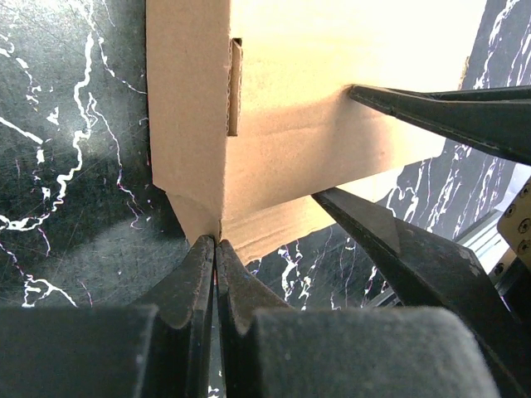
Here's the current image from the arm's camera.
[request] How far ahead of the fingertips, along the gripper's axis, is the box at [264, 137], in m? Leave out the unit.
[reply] 0.018
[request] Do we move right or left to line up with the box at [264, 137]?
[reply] right
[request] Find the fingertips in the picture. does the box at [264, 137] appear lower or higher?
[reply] higher
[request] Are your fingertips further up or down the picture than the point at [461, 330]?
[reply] up
